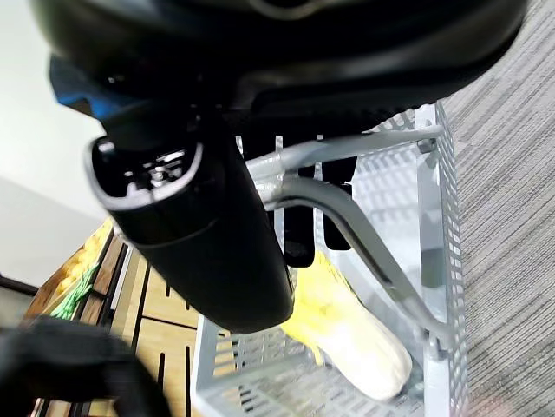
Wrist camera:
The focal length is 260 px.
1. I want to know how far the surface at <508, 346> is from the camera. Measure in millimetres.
516 millimetres
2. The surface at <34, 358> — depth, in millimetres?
114 millimetres
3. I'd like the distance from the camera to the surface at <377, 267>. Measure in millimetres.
118 millimetres
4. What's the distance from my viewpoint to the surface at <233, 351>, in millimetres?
337 millimetres
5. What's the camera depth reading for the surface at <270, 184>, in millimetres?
95 millimetres
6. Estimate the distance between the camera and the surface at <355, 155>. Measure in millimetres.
110 millimetres
